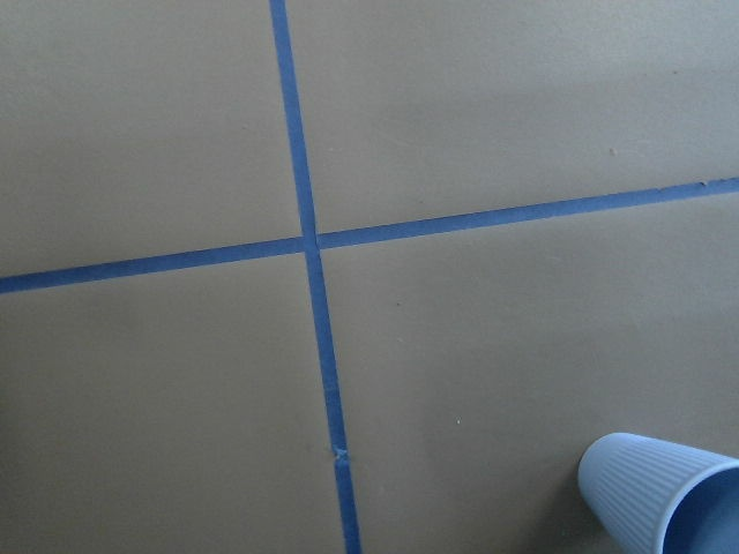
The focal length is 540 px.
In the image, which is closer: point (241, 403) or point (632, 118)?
point (241, 403)

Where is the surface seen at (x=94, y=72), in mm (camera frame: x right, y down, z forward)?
(-173, -130, 336)

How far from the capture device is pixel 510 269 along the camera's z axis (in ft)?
1.147

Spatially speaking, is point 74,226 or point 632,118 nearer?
point 74,226

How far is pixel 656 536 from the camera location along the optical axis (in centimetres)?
24.9

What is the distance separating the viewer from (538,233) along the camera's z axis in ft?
1.155

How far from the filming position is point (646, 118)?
1.183 feet

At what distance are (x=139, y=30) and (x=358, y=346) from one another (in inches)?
9.59

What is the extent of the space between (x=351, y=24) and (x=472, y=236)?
0.519ft

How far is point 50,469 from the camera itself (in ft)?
1.057

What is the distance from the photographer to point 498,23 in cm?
35.6

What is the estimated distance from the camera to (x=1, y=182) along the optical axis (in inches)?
12.93

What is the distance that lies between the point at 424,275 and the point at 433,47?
0.490 ft

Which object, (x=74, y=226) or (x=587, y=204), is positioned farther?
(x=587, y=204)

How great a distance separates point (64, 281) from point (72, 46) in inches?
5.80

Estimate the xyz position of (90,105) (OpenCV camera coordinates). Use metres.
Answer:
(-0.174, -0.109, 0.334)

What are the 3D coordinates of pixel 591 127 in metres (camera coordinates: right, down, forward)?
(0.148, -0.102, 0.358)

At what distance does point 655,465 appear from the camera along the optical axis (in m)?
0.282

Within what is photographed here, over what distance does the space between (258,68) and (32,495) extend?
0.296m

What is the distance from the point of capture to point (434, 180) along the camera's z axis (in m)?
0.348

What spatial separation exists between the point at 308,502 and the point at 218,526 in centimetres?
5.6
